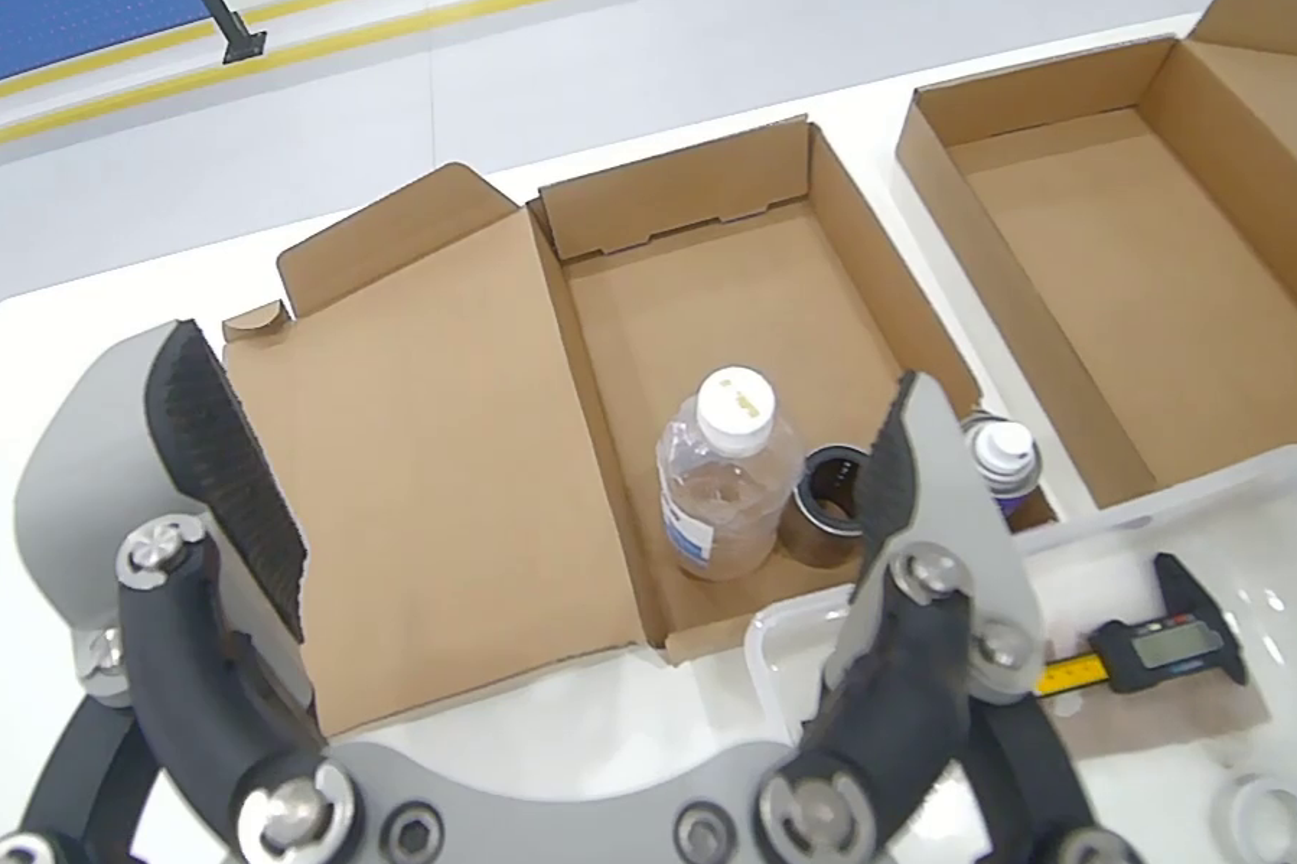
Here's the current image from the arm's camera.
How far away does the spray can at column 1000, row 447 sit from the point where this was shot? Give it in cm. 31.4 centimeters or so.
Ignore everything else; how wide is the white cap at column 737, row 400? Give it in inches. About 1.2 inches, judging by the image.
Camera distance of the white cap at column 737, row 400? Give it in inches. That's 10.7 inches.
